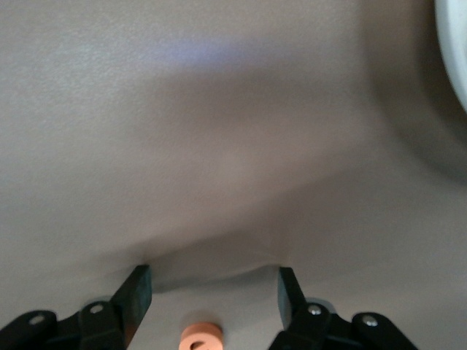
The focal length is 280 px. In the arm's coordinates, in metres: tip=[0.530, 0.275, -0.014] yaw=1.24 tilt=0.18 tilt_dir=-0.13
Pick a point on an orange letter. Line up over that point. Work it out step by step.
Orange letter: pixel (201, 336)
Going straight down, the gripper lands at: (216, 278)
Gap right in the picture ~ -0.009 m
Gap up in the picture ~ -0.029 m
Picture right, in the arm's axes = (cos(yaw), sin(yaw)) = (cos(1.24), sin(1.24)) = (0.325, 0.946)
Picture up, in the arm's axes = (-sin(yaw), cos(yaw)) = (-0.946, 0.325)
Move = gap right * picture right + gap up * picture up = -0.009 * (0.325, 0.946) + (-0.029) * (-0.946, 0.325) = (0.025, -0.018) m
Target = tip + move = (0.530, 0.275) + (0.025, -0.018) = (0.555, 0.257) m
Length of the move = sqrt(0.025**2 + (-0.018)**2) = 0.031 m
Already lined up (within 0.02 m)? 0.031 >= 0.02, so no
